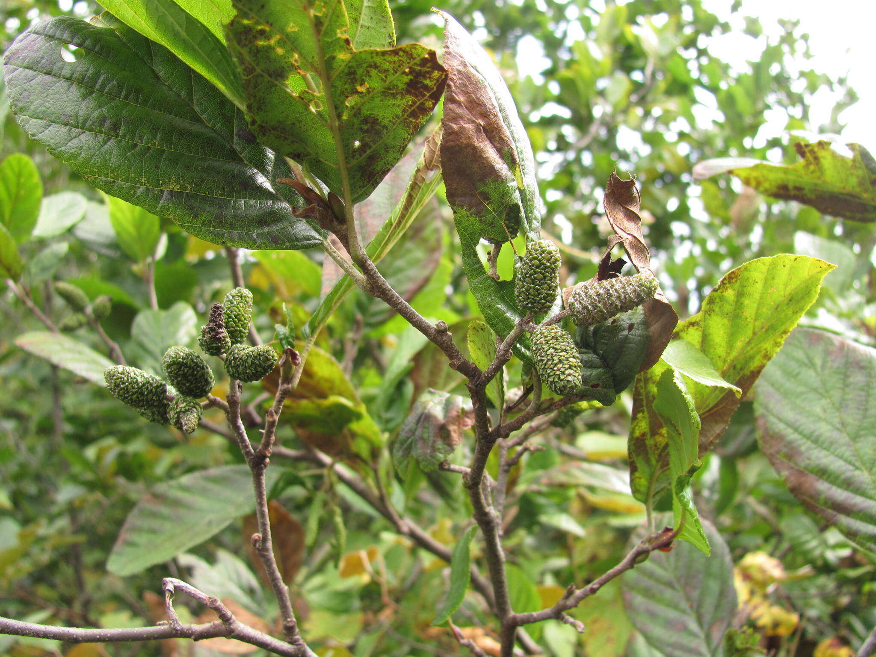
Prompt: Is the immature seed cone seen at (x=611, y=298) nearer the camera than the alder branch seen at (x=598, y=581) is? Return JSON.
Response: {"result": true}

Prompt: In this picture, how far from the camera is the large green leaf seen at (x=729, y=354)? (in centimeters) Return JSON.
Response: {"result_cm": 16.8}

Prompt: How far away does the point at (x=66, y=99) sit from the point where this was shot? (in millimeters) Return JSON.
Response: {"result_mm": 152}

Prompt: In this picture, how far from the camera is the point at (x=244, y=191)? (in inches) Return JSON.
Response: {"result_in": 6.2}

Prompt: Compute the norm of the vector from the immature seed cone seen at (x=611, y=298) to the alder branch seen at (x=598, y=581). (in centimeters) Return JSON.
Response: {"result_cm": 7.3}

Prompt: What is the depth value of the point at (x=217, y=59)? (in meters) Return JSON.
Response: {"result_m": 0.146}

